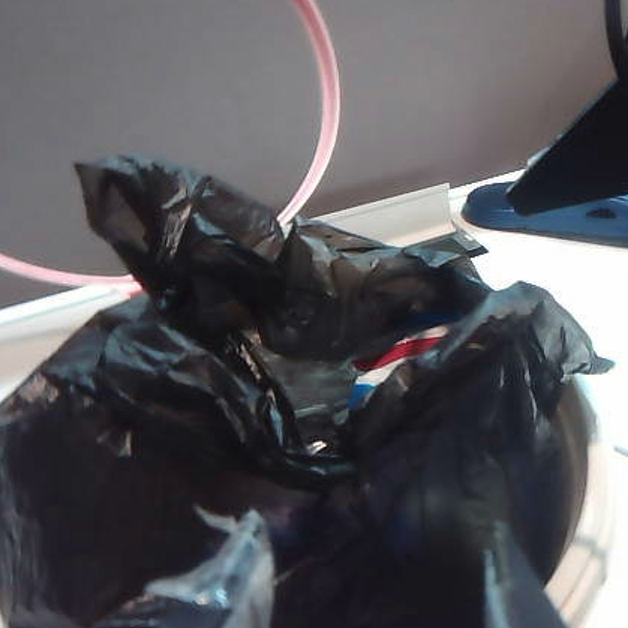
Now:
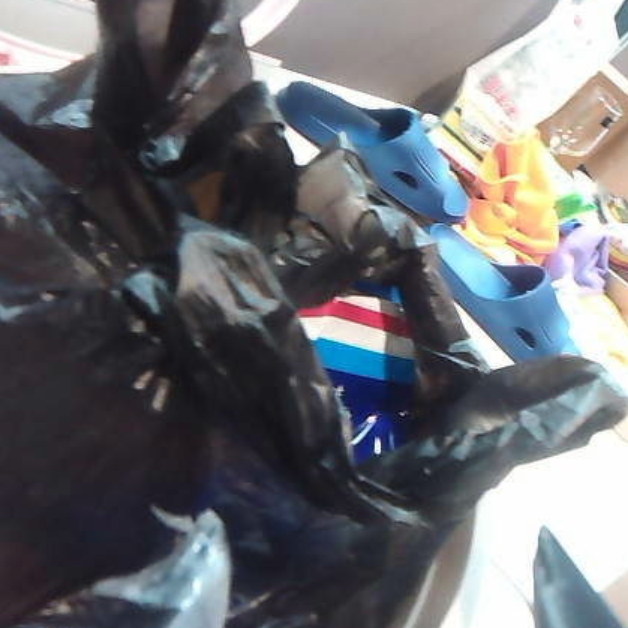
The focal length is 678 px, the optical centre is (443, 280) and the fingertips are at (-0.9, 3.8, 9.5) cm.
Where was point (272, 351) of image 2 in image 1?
[188, 386]
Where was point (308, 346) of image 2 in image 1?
[225, 375]
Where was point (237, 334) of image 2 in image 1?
[153, 384]
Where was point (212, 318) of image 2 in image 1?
[132, 380]
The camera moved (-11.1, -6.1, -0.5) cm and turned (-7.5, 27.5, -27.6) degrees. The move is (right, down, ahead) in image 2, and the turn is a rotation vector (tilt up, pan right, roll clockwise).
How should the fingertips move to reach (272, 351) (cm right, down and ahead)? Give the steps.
In image 1: (188, 386)
Lens distortion: small
Without the rotation = (188, 386) rotated by (7.5, -27.5, 27.6) degrees = (-306, 40)
Disparity in x = -306 - 272 = -578 px
Pixels from centre = -306 - 443 = -749 px
Depth = (focal length · move right - pixels from centre · move ahead) / disparity = (678 · (-11.1) - (-749) · (-0.5)) / (-578) = (-7525.8 - 374.5) / (-578) = -7900.3 / (-578) = 13.7 cm
Right of the camera = (x - centre x) · depth / focal length = (272 - 443) · 13.7 / 678 = -3.5 cm
Down from the camera = (y - centre y) · depth / focal length = (351 - 280) · 13.7 / 678 = 1.4 cm
Offset = (right, down, depth) - fingertips = (-3.5, 1.4, 13.7) - (-0.9, 3.8, 9.5) = (-2.6, -2.4, 4.2) cm
If I closed now, would that point be between the fingertips? no
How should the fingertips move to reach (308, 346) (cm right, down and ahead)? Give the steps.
In image 1: (225, 375)
Lens distortion: small
Without the rotation = (225, 375) rotated by (7.5, -27.5, 27.6) degrees = (-233, 56)
Disparity in x = -233 - 308 = -541 px
Pixels from centre = -233 - 443 = -676 px
Depth = (focal length · move right - pixels from centre · move ahead) / disparity = (678 · (-11.1) - (-676) · (-0.5)) / (-541) = (-7525.8 - 338) / (-541) = -7863.8 / (-541) = 14.5 cm
Right of the camera = (x - centre x) · depth / focal length = (308 - 443) · 14.5 / 678 = -2.9 cm
Down from the camera = (y - centre y) · depth / focal length = (346 - 280) · 14.5 / 678 = 1.4 cm
Offset = (right, down, depth) - fingertips = (-2.9, 1.4, 14.5) - (-0.9, 3.8, 9.5) = (-2.0, -2.4, 5.0) cm
If I closed now, would that point be between the fingertips? no
